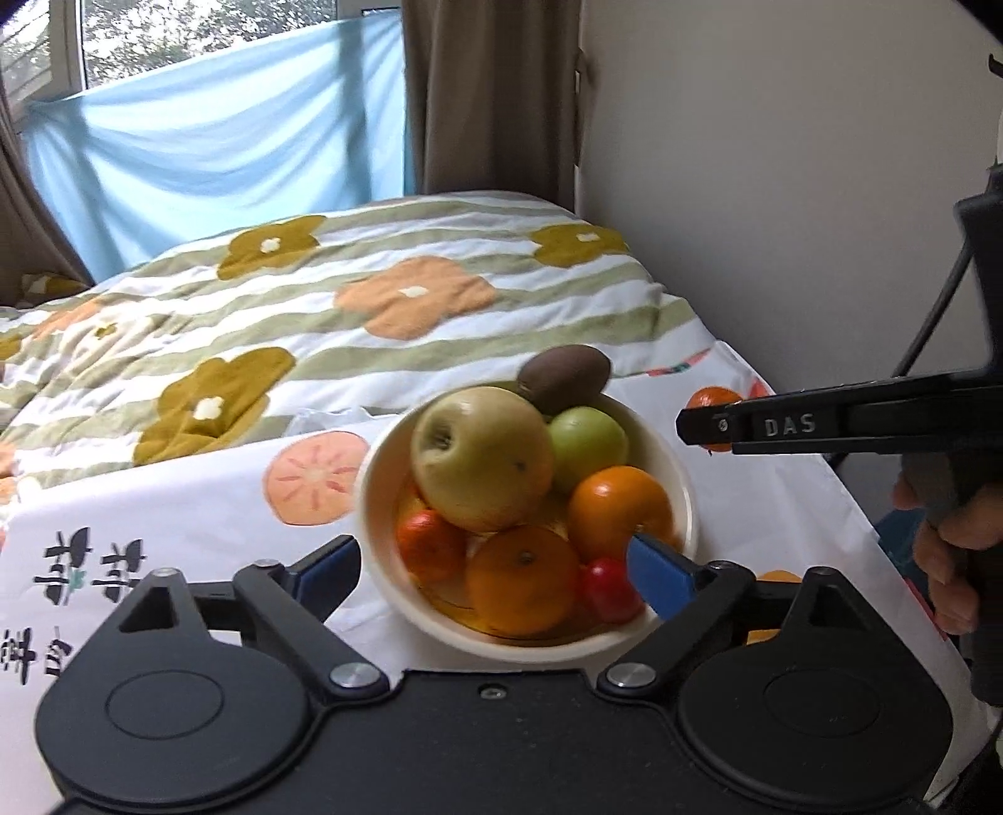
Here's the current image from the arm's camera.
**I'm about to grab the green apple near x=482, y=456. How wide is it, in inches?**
2.7 inches, roughly.

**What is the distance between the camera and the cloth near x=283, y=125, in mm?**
The cloth near x=283, y=125 sits about 1108 millimeters away.

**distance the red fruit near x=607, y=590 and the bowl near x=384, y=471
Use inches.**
About 6.1 inches.

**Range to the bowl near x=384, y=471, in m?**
Roughly 0.288 meters.

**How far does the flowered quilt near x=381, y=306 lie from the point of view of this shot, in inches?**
Estimated at 31.2 inches.

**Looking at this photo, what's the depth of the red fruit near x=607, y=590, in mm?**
It's about 212 millimeters away.

